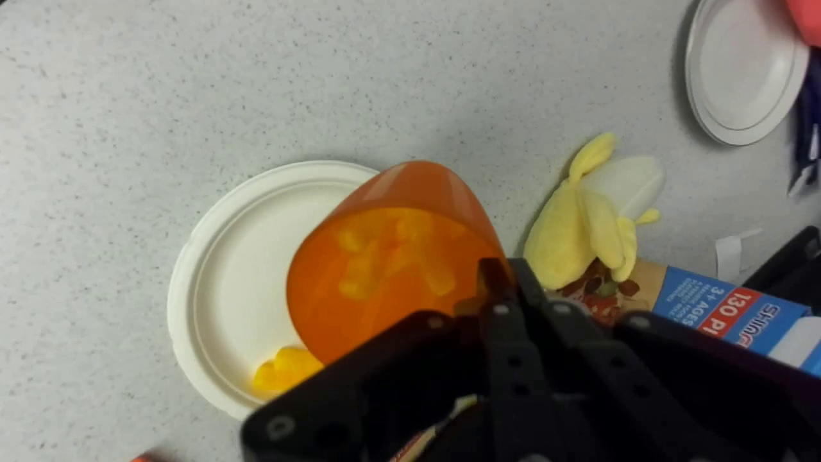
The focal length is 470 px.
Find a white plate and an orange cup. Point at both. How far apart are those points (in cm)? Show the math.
White plate: at (229, 319), depth ~ 28.9 cm
Orange cup: at (386, 260), depth ~ 20.2 cm
Difference across the image ~ 11.0 cm
Depth difference = 28.9 - 20.2 = 8.7 cm
Total distance = sqrt(difference across the image**2 + depth difference**2) = sqrt(11.0**2 + 8.7**2) = 14.0 cm
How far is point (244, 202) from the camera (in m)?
0.265
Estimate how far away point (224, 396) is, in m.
0.285
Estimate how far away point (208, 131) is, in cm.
26.9
